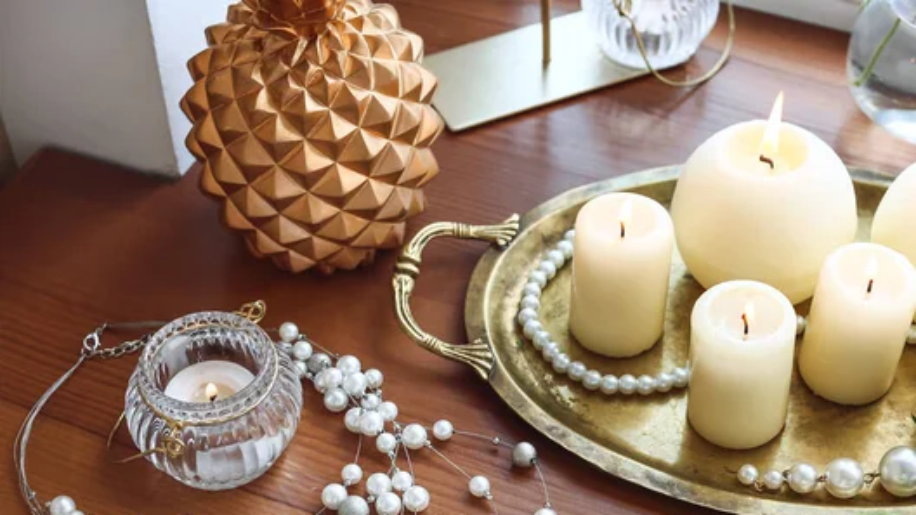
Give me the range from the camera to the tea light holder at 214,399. about 93.3 cm
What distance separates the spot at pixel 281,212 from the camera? about 97.9 cm
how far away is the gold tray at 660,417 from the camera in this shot about 95.8 cm
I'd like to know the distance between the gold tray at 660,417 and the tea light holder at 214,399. about 21.9 cm
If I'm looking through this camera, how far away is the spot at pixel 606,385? about 96.4 cm
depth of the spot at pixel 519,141 about 110.6 cm
